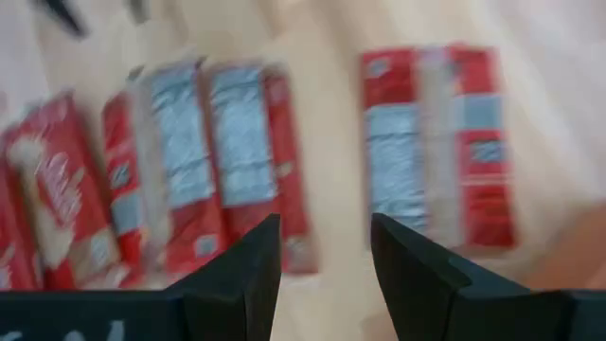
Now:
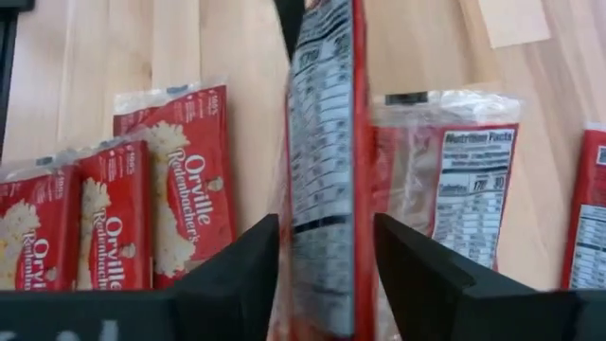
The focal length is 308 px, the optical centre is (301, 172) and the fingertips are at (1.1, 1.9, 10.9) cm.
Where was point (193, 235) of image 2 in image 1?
[69, 224]
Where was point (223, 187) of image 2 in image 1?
[88, 174]
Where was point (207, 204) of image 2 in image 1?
[76, 192]
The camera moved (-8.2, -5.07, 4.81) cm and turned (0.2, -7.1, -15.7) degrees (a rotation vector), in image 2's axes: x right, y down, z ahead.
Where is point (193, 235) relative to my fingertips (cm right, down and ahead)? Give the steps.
In image 1: (69, 224)
Lens distortion: small
Corrected for the turn = (69, 224) rotated by (-0.2, 7.1, 15.7) degrees = (119, 166)
Shift in x = 119 - 193 = -74 px
Pixels from centre = 119 - 301 = -182 px
Depth = (focal length * move right - pixels from centre * move ahead) / shift = (308 * (-8.2) - (-182) * 4.81) / (-74) = (-2525.6 - (-875.42)) / (-74) = -1650.18 / (-74) = 22.3 cm
Right of the camera = (x - centre x) * depth / focal length = (193 - 301) * 22.3 / 308 = -7.8 cm
Down from the camera = (y - centre y) * depth / focal length = (235 - 172) * 22.3 / 308 = 4.6 cm
From the fingertips = (right, down, depth) - fingertips = (-7.8, 4.6, 22.3) - (1.1, 1.9, 10.9) = (-8.9, 2.7, 11.4) cm
Between the fingers? no
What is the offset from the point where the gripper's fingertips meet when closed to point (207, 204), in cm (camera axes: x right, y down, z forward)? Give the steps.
In image 1: (76, 192)
Lens distortion: small
Corrected for the turn = (76, 192) rotated by (-0.2, 7.1, 15.7) degrees = (132, 140)
Shift in x = 132 - 207 = -75 px
Pixels from centre = 132 - 301 = -169 px
Depth = (focal length * move right - pixels from centre * move ahead) / shift = (308 * (-8.2) - (-169) * 4.81) / (-75) = (-2525.6 - (-812.89)) / (-75) = -1712.71 / (-75) = 22.8 cm
Right of the camera = (x - centre x) * depth / focal length = (207 - 301) * 22.8 / 308 = -7.0 cm
Down from the camera = (y - centre y) * depth / focal length = (204 - 172) * 22.8 / 308 = 2.4 cm
From the fingertips = (right, down, depth) - fingertips = (-7.0, 2.4, 22.8) - (1.1, 1.9, 10.9) = (-8.1, 0.5, 11.9) cm
Between the fingers? no
